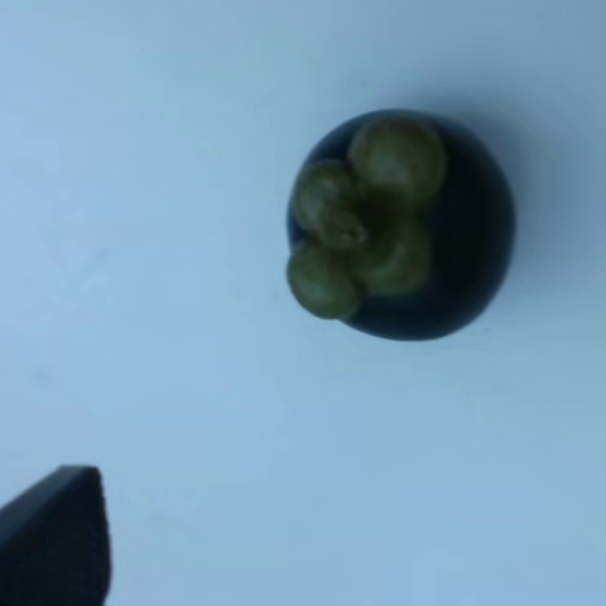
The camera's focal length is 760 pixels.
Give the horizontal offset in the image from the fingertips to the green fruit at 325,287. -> Roughly 1.5 cm to the left for the green fruit at 325,287.
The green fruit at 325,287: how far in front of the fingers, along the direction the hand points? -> 7.0 cm along the approach axis.
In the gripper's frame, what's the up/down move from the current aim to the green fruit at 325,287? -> Shift 1.0 cm up to line up.
